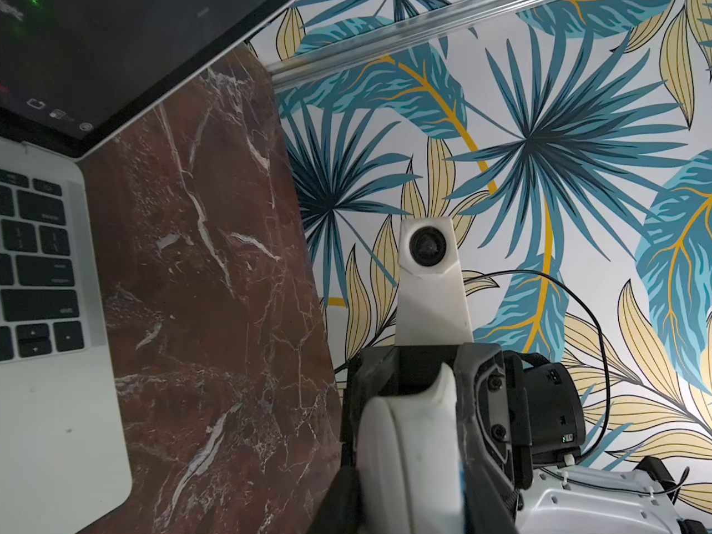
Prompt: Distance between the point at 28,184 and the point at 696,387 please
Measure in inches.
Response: Roughly 36.3 in.

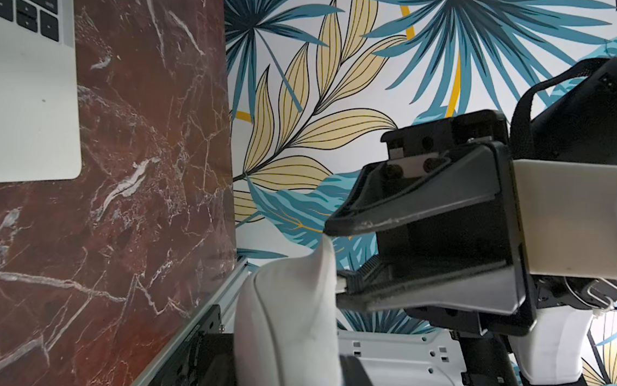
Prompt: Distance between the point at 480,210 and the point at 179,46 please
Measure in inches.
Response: Roughly 17.5 in.

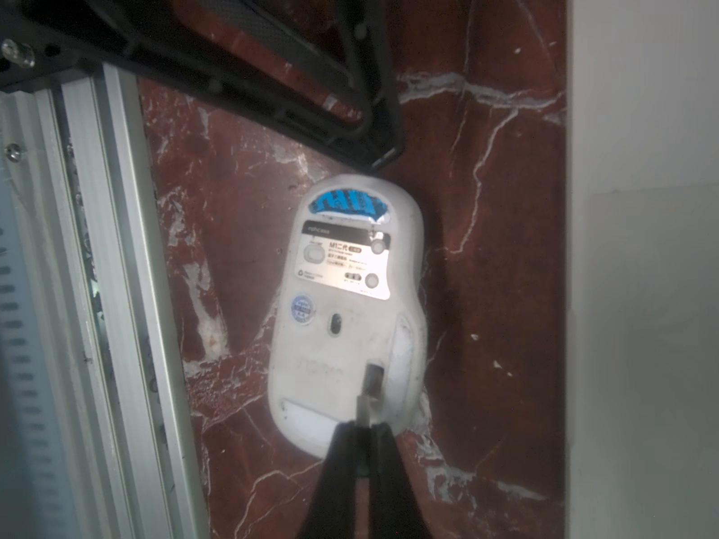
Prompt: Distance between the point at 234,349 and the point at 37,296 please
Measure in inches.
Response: Roughly 5.3 in.

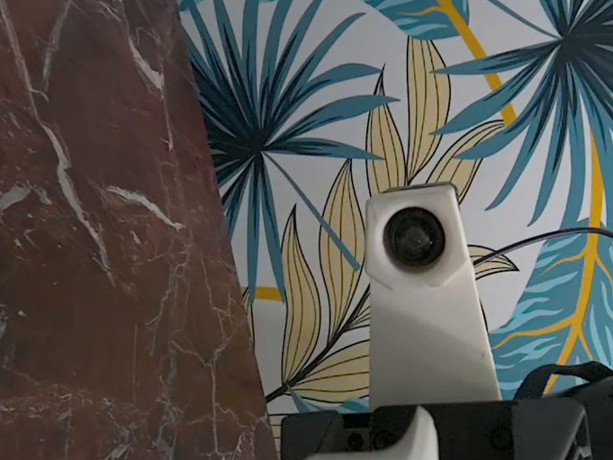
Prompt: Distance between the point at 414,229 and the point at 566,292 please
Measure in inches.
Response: Roughly 21.9 in.

